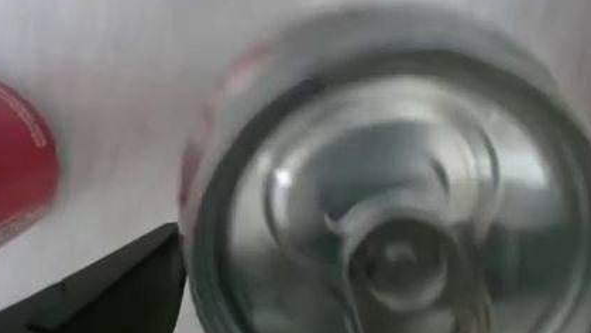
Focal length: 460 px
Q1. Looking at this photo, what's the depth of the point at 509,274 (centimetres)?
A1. 7.3cm

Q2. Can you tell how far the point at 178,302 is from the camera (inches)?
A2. 4.0in

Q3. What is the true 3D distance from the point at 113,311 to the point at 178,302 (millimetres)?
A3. 31mm

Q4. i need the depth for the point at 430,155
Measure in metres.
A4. 0.072m

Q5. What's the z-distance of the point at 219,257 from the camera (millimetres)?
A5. 75mm

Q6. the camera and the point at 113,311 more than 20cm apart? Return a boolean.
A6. false

